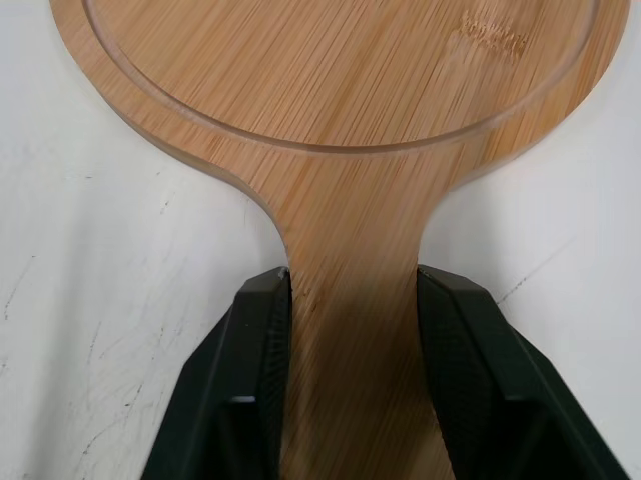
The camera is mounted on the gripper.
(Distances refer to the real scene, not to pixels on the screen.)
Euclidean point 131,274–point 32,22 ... 102 mm
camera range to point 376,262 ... 95 mm
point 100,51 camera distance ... 113 mm
